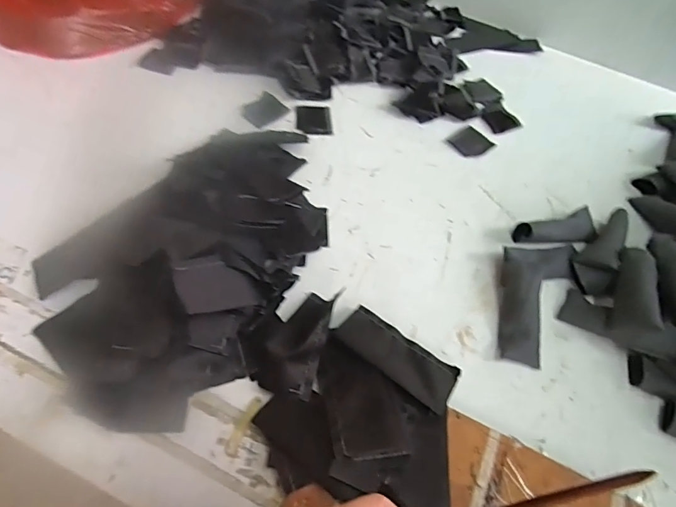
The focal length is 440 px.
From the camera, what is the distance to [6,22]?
598 mm

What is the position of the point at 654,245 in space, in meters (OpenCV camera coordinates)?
(0.348, -0.009, 0.483)

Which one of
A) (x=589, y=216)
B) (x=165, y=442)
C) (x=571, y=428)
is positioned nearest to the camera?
(x=165, y=442)

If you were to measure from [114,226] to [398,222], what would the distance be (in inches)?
12.03

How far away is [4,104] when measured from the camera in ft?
1.798

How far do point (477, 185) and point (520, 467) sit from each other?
33.3 centimetres

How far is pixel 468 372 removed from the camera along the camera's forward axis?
0.416m

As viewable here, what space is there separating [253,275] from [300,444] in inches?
6.02

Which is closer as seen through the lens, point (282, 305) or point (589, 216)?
point (282, 305)

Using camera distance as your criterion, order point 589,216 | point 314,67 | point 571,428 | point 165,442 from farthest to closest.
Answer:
point 314,67
point 589,216
point 571,428
point 165,442

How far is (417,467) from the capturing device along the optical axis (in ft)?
1.163

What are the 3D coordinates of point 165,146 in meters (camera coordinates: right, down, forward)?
(-0.212, -0.131, 0.540)

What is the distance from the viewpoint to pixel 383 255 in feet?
1.607

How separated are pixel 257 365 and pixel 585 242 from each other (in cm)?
40.4

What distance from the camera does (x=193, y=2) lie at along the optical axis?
2.248ft

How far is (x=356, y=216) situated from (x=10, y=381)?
366mm

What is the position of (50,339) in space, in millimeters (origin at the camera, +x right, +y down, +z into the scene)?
(-260, 78, 396)

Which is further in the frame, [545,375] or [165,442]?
[545,375]

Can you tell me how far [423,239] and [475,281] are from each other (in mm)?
76

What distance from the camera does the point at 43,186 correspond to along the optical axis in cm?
48.5

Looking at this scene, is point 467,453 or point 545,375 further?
point 545,375

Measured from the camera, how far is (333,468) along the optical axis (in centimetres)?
34.0

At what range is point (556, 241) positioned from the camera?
513 millimetres
